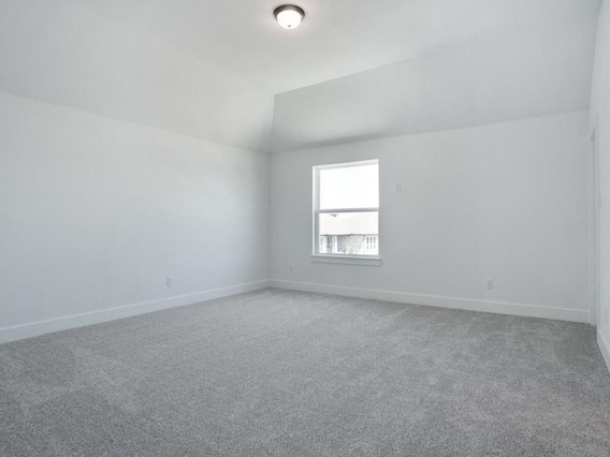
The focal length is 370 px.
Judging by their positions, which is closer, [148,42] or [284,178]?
[148,42]

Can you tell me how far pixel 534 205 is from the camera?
405 centimetres

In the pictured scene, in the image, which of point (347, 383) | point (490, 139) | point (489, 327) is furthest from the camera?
point (490, 139)

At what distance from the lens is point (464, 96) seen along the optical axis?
13.4ft

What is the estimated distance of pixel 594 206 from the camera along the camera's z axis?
11.7 ft

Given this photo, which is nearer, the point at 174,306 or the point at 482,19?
the point at 482,19

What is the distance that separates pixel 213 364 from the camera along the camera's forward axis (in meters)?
2.83

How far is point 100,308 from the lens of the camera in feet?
13.5

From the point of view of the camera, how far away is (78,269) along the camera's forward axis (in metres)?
3.94

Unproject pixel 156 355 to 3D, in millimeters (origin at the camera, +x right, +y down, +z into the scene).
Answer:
(-1195, 1026, 3031)

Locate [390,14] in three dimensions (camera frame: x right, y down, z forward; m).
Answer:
(0.70, -1.75, 2.99)

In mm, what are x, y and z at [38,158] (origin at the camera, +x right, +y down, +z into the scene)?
(-2551, -674, 3645)

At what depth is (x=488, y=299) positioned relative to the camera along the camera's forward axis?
434cm

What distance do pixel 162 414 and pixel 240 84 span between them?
369 centimetres

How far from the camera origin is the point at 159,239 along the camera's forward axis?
15.4ft

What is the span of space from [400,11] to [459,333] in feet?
9.50

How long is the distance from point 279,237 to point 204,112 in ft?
7.69

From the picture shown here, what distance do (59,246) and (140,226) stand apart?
871 millimetres

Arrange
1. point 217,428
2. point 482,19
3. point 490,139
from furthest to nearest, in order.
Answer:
point 490,139 → point 482,19 → point 217,428

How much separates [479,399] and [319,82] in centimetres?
373

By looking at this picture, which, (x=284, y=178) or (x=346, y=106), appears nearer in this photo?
(x=346, y=106)

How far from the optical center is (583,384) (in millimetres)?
2320

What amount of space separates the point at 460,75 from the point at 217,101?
2.84 m
